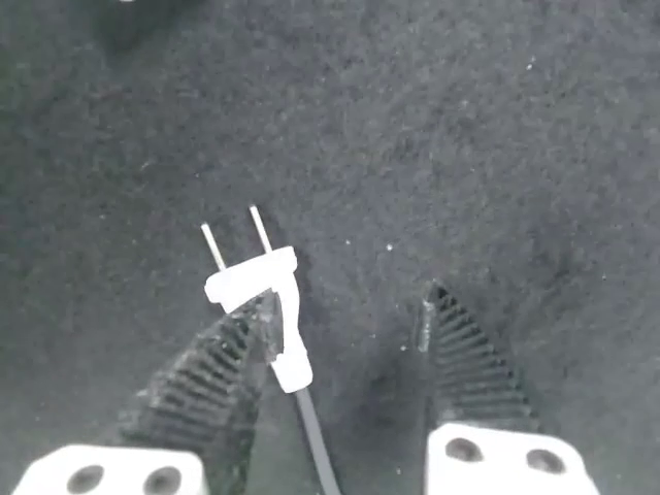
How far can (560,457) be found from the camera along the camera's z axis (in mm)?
75

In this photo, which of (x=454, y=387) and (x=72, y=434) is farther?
(x=72, y=434)

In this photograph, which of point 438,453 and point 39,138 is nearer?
point 438,453

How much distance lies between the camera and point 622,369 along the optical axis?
0.15 m

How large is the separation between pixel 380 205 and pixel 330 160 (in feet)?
0.06

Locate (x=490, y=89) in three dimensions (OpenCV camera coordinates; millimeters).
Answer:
(44, -40, 126)

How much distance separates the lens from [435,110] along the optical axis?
125 mm

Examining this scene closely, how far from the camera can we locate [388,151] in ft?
0.41

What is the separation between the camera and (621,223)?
0.453 feet

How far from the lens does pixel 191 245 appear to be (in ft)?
0.41

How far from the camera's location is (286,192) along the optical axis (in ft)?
0.41

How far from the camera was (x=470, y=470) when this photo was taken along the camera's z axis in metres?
0.07

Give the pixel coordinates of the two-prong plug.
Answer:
[253, 282]

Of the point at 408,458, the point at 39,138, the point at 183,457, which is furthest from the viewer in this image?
the point at 408,458

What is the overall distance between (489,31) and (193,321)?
111mm

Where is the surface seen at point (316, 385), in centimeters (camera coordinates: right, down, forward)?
(-0.2, 4.3, 13.9)

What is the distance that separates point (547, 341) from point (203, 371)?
105mm

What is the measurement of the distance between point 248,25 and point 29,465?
136mm
